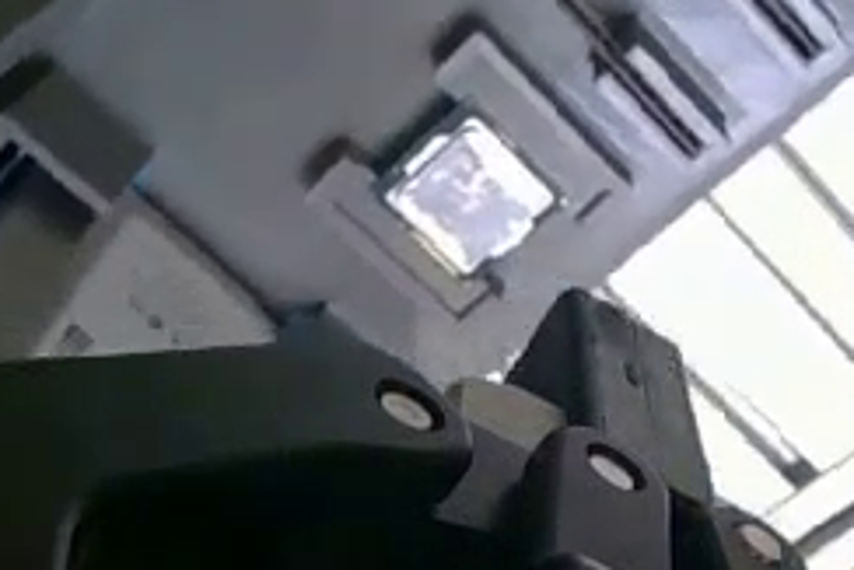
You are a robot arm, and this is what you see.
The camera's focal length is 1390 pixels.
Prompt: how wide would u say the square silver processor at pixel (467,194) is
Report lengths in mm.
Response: Close to 36 millimetres.

